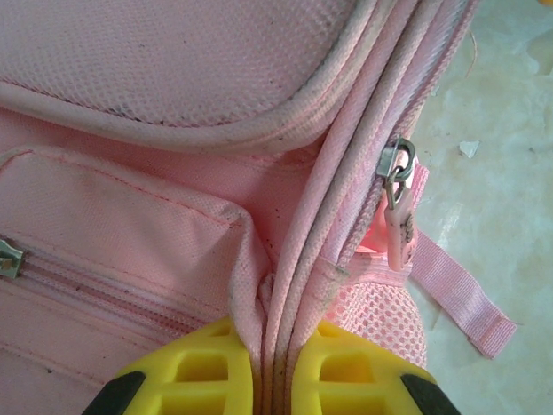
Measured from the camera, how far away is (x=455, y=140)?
0.790 ft

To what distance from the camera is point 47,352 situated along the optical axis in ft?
0.349

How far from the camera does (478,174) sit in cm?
23.5

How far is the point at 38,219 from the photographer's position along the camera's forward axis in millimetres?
102

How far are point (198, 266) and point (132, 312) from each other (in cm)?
2.5

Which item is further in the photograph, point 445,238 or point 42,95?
point 445,238

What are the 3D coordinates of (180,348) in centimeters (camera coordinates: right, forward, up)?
(-2.0, 7.2, -3.0)

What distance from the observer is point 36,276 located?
103mm

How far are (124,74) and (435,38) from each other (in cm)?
6.9

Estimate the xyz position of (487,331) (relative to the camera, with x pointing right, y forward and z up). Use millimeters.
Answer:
(126, 208, -73)

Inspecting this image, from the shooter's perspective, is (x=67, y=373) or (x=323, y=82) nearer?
(x=323, y=82)

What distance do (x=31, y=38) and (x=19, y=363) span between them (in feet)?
0.325

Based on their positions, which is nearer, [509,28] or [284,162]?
[284,162]

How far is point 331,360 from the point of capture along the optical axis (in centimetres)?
7.2

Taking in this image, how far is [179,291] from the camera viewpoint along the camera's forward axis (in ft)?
0.326

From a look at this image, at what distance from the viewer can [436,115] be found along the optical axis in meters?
0.245

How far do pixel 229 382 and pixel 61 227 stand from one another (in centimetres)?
7.3
